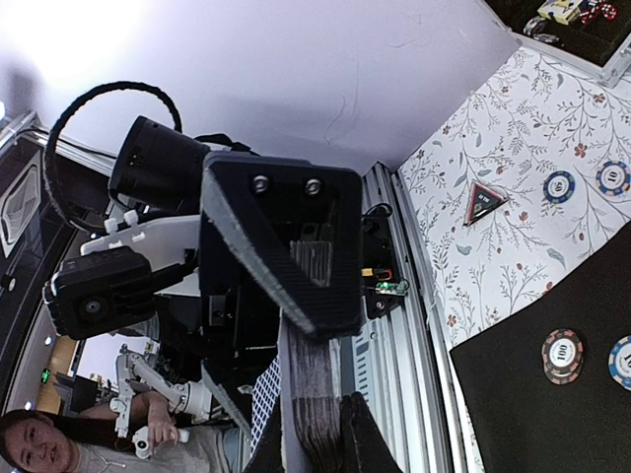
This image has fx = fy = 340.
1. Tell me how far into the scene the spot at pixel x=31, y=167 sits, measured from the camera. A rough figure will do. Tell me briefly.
It's roughly 2783 millimetres from the lens.
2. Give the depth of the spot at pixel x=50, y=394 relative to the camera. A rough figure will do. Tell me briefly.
Approximately 3290 millimetres.
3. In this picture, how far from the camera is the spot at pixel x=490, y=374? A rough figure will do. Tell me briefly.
The spot at pixel x=490, y=374 sits about 286 millimetres away.
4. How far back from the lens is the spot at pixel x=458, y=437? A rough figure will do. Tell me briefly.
295 millimetres, roughly.
